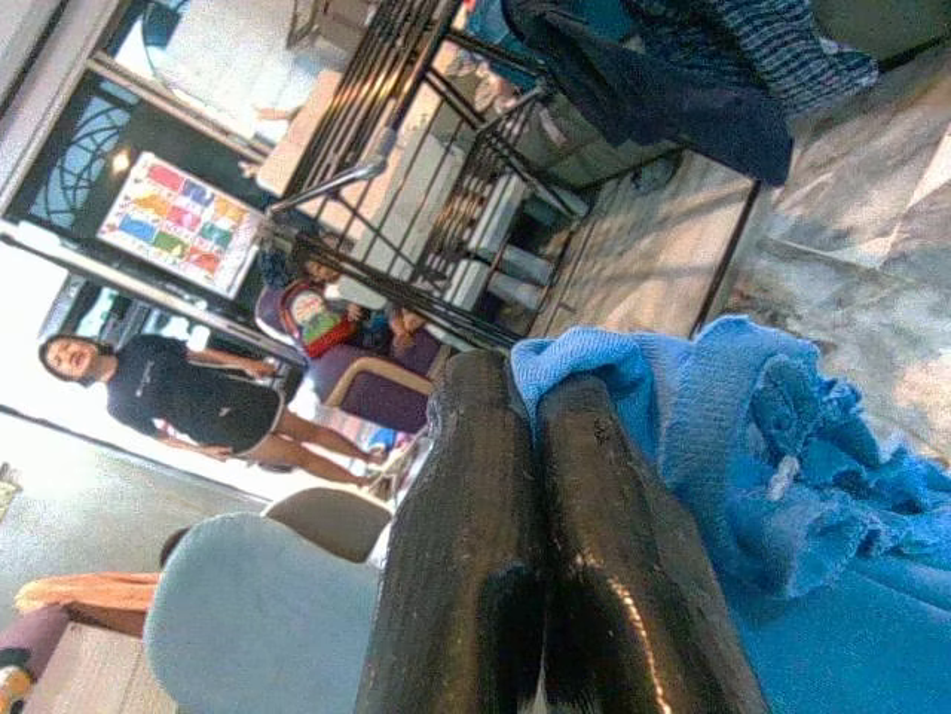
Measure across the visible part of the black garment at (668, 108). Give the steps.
True size ≈ 33.6 cm
Opposite edges: (532, 50), (790, 161)
Size in pixels = √((790 - 532)² + (161 - 50)²) = 281 px
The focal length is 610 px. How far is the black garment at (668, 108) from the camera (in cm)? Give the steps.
Depth = focal length × true size / size in pixels = 610 × 33.6 / 281 = 72.9 cm
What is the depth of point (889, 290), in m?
0.959
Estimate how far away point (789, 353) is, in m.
0.090
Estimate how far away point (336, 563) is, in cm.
85.5
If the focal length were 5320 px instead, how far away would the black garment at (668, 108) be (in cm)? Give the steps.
Depth = focal length × true size / size in pixels = 5320 × 33.6 / 281 = 636.1 cm
